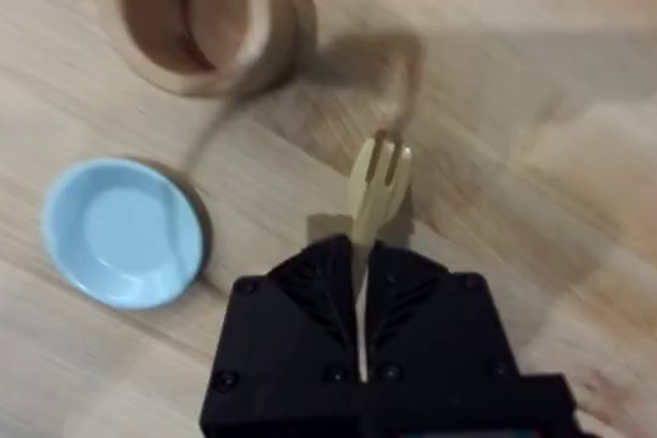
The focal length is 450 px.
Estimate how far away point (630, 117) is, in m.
0.214
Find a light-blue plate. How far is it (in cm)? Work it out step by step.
Position in the image: (122, 229)
Opposite edges: (63, 174), (181, 292)
Span in the image = sqrt((181 - 63)^2 + (292 - 174)^2) = 167 px
True span: about 8.0 cm
Distance from the camera = focal length * true span / span in the image = 450 * 8.0 / 167 = 21.6 cm
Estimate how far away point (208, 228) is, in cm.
23.1
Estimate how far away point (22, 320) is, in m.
0.249
